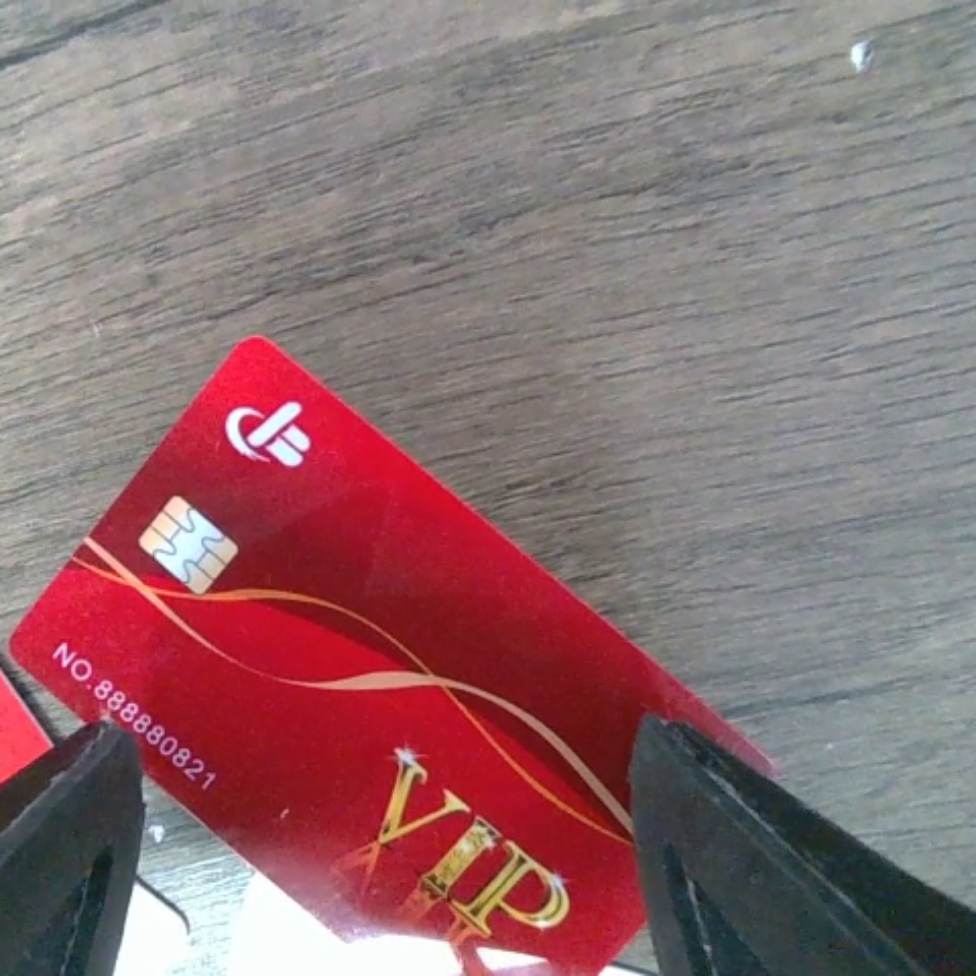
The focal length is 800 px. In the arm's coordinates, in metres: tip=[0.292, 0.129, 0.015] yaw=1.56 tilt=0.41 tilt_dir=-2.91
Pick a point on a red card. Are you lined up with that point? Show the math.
Red card: at (346, 672)
Spot straight below the gripper: (389, 756)
Gap right in the image ~ -0.005 m
Gap up in the image ~ 0.011 m
Image right, in the arm's axes = (cos(yaw), sin(yaw)) = (cos(1.56), sin(1.56)) = (0.011, 1.000)
Image up, in the arm's axes = (-sin(yaw), cos(yaw)) = (-1.000, 0.011)
Move = gap right * image right + gap up * image up = -0.005 * (0.011, 1.000) + 0.011 * (-1.000, 0.011) = (-0.011, -0.005) m
New position = tip + move = (0.292, 0.129) + (-0.011, -0.005) = (0.281, 0.124) m
Length of the move = sqrt((-0.011)**2 + (-0.005)**2) = 0.012 m
Lined up (within 0.02 m)? 0.012 < 0.02, so yes
